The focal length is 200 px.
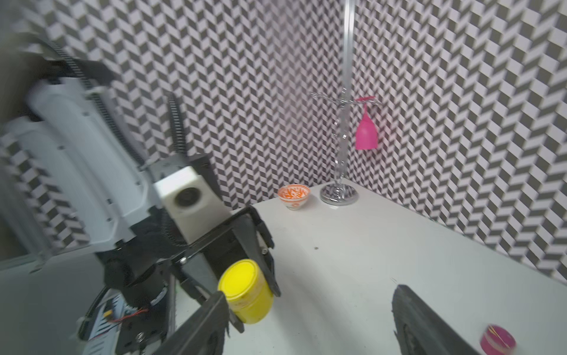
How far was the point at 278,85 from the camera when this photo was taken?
0.712m

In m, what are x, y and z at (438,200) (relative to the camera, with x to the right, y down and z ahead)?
(0.418, 0.041, 0.595)

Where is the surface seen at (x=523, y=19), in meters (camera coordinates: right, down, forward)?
(0.424, -0.296, 0.374)

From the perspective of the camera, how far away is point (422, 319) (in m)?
0.071

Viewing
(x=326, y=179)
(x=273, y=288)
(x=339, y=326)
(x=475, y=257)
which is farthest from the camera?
(x=326, y=179)

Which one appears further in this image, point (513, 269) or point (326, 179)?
point (326, 179)

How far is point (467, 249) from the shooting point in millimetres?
530

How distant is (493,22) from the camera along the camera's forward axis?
40.7cm

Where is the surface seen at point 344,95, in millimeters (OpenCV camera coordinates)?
(173, -317, 750)

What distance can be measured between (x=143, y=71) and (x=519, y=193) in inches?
37.51

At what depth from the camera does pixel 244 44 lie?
619mm

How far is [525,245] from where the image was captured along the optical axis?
444 millimetres

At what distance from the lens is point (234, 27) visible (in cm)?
59.0

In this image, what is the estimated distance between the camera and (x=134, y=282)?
34.4cm

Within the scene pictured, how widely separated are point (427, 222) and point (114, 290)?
0.838 m

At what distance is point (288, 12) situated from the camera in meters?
0.653

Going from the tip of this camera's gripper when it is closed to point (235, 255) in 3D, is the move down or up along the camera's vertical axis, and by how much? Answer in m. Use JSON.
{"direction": "down", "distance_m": 0.023}

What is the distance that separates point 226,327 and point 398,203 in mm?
744

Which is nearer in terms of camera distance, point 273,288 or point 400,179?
point 273,288

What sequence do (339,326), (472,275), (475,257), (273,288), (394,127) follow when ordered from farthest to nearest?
(394,127) → (475,257) → (472,275) → (339,326) → (273,288)

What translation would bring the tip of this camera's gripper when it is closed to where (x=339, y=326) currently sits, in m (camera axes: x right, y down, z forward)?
(0.070, 0.181, 0.255)

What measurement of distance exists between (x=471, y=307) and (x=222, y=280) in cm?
48.1

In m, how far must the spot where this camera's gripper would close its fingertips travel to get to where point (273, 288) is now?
0.089

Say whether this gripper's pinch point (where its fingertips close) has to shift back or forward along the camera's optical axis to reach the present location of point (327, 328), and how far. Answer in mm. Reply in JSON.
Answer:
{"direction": "forward", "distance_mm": 251}

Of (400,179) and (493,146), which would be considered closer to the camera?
(493,146)

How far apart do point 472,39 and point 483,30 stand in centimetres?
2.1

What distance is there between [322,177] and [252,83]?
0.478 meters
